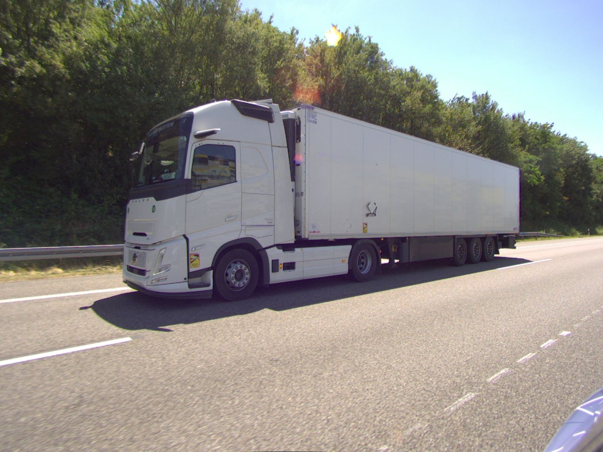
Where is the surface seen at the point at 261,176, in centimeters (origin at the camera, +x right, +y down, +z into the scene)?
(-81, -96, 746)

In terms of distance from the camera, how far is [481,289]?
8439mm

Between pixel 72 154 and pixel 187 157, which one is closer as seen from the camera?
pixel 187 157

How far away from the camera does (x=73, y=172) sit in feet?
50.3

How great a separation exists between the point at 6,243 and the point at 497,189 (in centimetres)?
1769

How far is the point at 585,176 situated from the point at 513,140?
31.7 metres

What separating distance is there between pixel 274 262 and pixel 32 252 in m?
7.13

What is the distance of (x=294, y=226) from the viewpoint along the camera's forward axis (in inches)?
316

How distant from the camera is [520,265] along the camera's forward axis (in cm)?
1319

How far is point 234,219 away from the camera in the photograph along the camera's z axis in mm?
7016

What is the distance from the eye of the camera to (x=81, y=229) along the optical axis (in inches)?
549

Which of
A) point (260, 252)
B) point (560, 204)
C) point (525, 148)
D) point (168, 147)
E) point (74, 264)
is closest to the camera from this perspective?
point (260, 252)

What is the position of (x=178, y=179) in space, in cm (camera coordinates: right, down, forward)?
(-236, -87, 710)

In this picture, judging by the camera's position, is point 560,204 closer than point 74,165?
No

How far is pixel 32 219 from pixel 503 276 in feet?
52.5

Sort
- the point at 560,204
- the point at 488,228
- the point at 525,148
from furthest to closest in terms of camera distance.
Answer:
1. the point at 560,204
2. the point at 525,148
3. the point at 488,228

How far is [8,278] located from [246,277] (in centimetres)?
665

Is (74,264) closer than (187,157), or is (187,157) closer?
(187,157)

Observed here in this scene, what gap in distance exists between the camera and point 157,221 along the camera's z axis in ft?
24.8

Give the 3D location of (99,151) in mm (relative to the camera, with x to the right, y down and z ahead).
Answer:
(-8786, -3103, 15906)

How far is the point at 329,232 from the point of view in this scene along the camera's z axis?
8.60m

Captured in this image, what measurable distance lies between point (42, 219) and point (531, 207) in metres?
51.7

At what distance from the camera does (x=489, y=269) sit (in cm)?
1195
